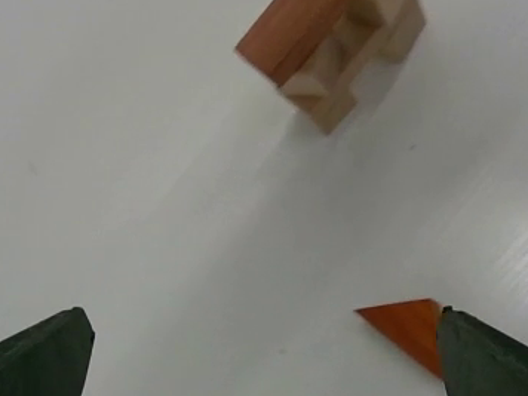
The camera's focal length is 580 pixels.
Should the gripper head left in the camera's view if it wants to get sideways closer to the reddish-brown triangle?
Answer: No.
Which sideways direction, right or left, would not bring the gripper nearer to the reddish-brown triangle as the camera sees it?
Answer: Left.
